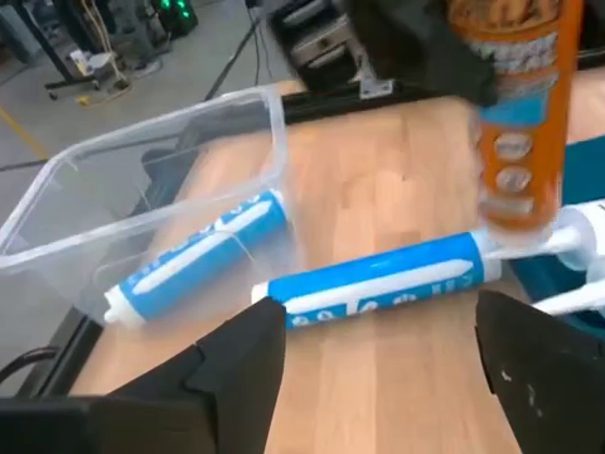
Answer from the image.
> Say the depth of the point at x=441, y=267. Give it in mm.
~338mm
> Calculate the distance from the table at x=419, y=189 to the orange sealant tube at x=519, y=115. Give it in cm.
~32.0cm
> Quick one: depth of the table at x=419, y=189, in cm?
~46.9cm
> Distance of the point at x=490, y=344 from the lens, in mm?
~90mm
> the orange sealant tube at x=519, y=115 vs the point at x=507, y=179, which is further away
the point at x=507, y=179
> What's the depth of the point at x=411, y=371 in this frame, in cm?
~31.8cm
